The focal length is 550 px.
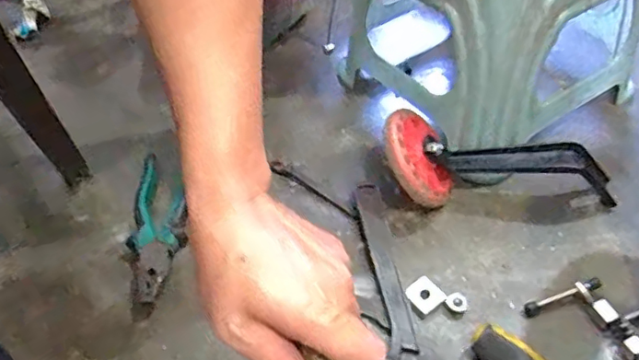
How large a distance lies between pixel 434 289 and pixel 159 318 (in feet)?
0.811

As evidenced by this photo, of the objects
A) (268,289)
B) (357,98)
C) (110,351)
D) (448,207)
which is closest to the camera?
(268,289)

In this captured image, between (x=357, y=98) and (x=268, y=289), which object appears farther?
(x=357, y=98)

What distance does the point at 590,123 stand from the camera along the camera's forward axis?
664 mm

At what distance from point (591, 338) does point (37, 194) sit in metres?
0.644

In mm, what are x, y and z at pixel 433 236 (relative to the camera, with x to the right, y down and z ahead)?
(113, 56, 548)

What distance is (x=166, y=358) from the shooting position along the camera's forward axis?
470 millimetres

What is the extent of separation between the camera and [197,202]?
31.5 cm

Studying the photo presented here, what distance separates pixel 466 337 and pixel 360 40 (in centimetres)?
37.8

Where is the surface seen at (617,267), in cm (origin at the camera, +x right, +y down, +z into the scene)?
(27.2, 8.0, 50.5)

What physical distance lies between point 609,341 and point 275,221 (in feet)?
1.029

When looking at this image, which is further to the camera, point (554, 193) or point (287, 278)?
point (554, 193)

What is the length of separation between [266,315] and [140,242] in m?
0.281

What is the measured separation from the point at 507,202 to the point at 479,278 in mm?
105

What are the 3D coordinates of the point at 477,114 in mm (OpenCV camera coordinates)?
(158, -66, 555)

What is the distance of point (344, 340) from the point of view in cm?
29.4

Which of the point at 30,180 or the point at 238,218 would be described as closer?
the point at 238,218

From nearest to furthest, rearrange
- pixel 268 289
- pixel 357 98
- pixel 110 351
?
pixel 268 289 < pixel 110 351 < pixel 357 98

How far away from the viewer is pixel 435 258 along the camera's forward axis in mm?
528

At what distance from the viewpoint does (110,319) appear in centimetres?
50.0

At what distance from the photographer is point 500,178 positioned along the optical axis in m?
0.603

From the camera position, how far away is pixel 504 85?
0.531 metres

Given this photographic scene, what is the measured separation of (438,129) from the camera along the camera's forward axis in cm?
58.8
